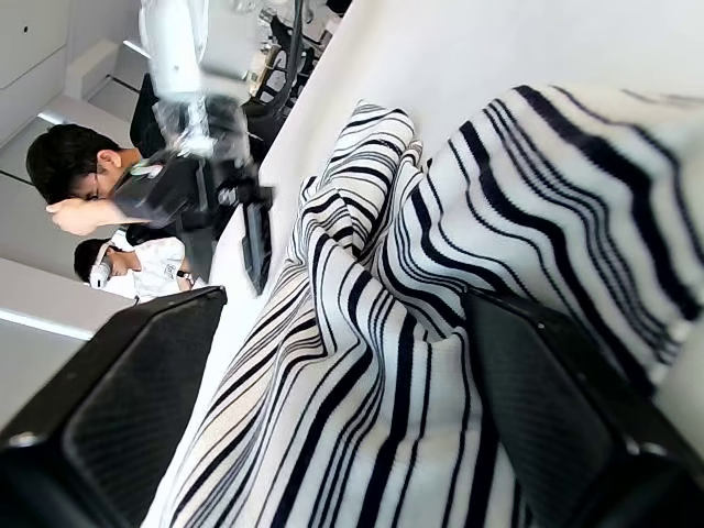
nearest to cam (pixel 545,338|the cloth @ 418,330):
Pixel 545,338.
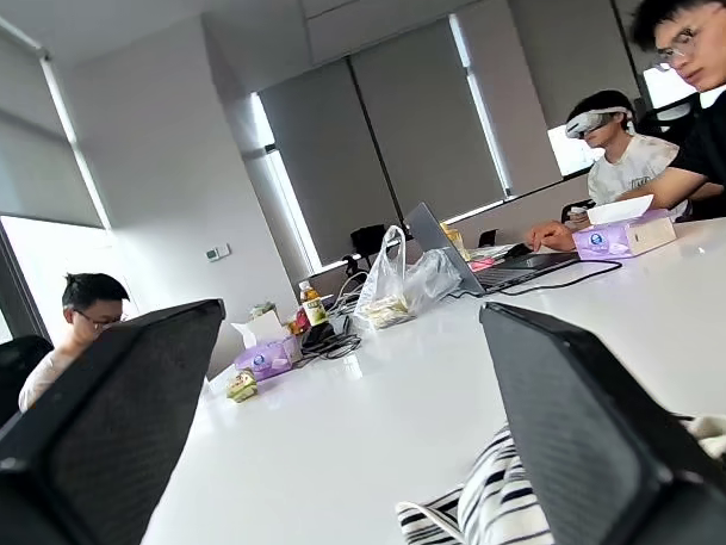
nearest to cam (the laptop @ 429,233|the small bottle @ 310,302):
The laptop.
